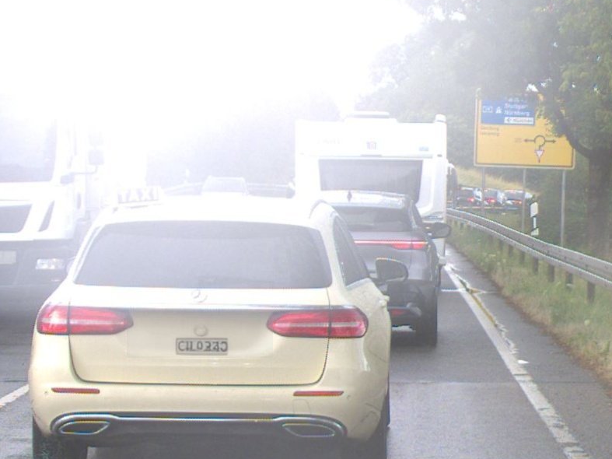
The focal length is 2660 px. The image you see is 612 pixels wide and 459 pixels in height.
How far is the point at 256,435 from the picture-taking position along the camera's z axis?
12.8 m

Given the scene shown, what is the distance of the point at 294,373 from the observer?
42.3ft

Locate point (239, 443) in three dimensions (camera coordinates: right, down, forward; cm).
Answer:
(-32, 102, 1279)

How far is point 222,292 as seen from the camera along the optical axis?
12882mm

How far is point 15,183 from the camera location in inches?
1202

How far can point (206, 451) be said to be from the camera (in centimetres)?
1312

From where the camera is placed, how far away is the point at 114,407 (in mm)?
12836

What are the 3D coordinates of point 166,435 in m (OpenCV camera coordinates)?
(-0.67, 0.98, 12.82)

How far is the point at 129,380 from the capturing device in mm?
12915

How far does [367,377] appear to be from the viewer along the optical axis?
12.9 metres

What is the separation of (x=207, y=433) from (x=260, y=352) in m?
0.46

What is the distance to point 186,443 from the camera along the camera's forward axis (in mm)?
12840

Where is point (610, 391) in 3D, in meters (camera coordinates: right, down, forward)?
(2.32, 1.23, 20.21)
